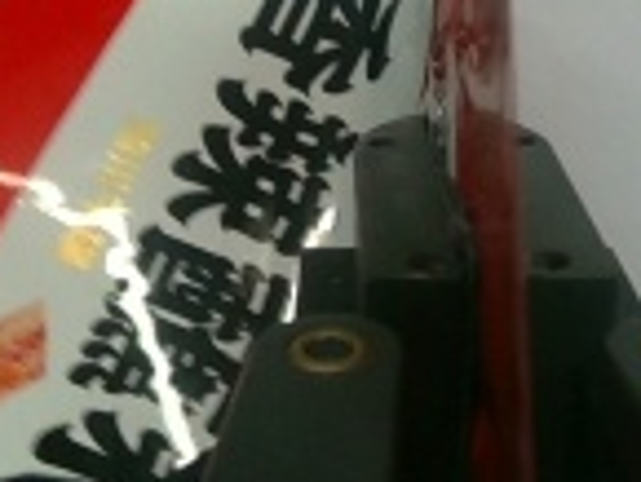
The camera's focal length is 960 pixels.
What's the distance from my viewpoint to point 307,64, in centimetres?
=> 18.5 centimetres
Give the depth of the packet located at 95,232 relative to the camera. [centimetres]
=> 16.5 centimetres
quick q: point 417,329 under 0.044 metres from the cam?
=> No
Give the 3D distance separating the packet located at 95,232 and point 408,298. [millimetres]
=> 96 millimetres
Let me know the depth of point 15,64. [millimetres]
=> 181 millimetres
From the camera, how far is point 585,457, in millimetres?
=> 77 millimetres
